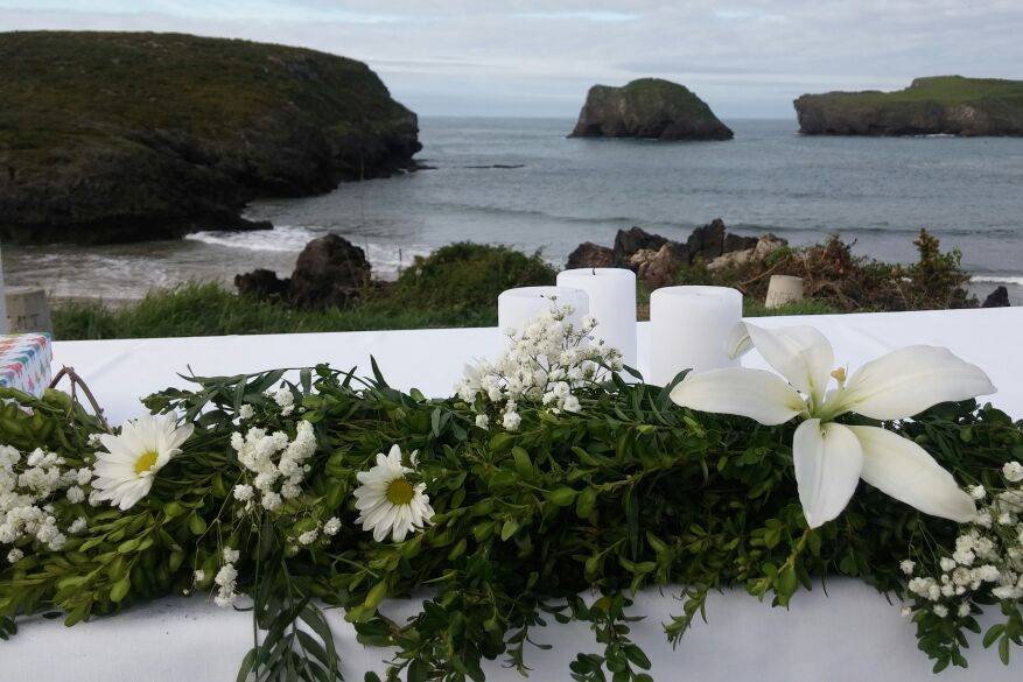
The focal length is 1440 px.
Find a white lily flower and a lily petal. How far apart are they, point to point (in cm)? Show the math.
White lily flower: pixel (820, 407), depth ~ 91.2 cm
Lily petal: pixel (910, 384), depth ~ 91.0 cm
Gap in the image plane ~ 5.8 cm
Depth gap = 91.2 - 91.0 = 0.2 cm
Total distance = sqrt(gap in the image plane**2 + depth gap**2) = sqrt(5.8**2 + 0.2**2) = 5.8 cm
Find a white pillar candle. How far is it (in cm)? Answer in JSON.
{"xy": [609, 304], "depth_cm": 110.7}
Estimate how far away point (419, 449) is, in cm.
92.1
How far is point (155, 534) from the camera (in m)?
0.913
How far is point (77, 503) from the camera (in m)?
0.926
